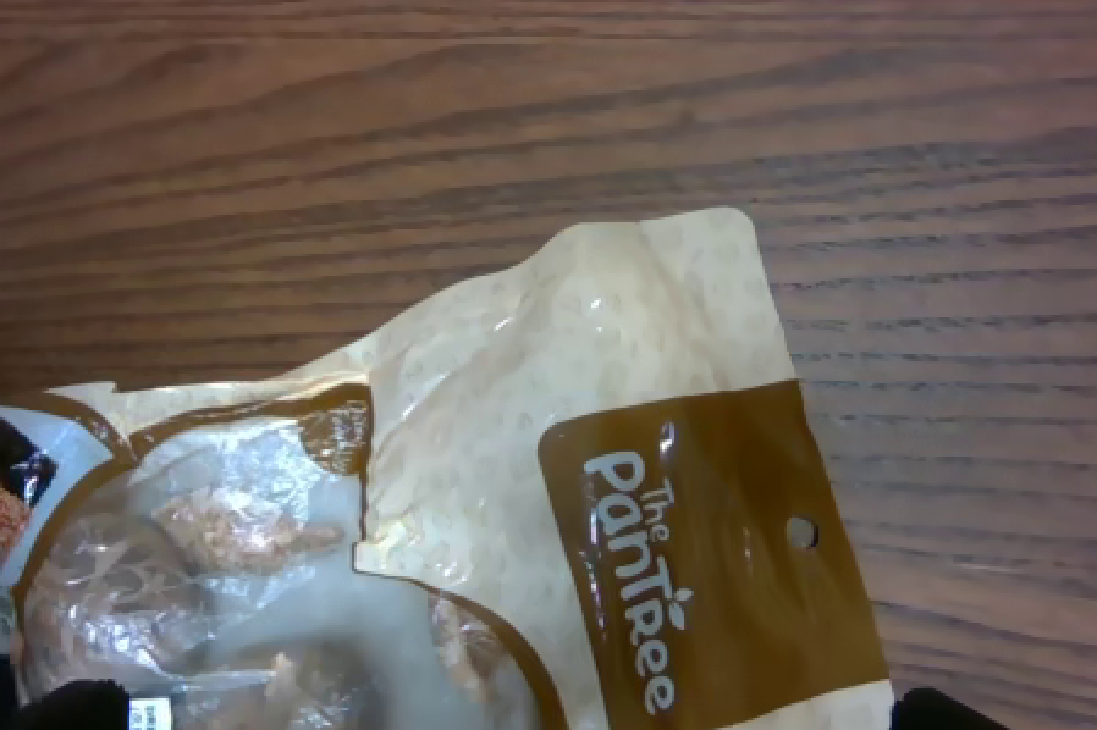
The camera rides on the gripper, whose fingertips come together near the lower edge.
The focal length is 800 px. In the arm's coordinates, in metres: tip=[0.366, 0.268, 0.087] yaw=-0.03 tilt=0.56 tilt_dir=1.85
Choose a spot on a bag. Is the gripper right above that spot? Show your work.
Bag: pixel (450, 572)
Going straight down, the gripper lands at: (573, 642)
Error right in the picture ≈ -0.025 m
Error up in the picture ≈ 0.013 m
Picture right, in the arm's axes = (cos(yaw), sin(yaw)) = (cos(-0.03), sin(-0.03)) = (1.000, -0.030)
Picture up, in the arm's axes = (-sin(yaw), cos(yaw)) = (0.030, 1.000)
Move = error right × picture right + error up × picture up = -0.025 × (1.000, -0.030) + 0.013 × (0.030, 1.000) = (-0.025, 0.014) m
New position = tip + move = (0.366, 0.268) + (-0.025, 0.014) = (0.341, 0.282) m
Distance to move = √((-0.025)² + 0.014²) = 0.029 m
Lined up (within 0.02 m)? 0.029 ≥ 0.02, so no
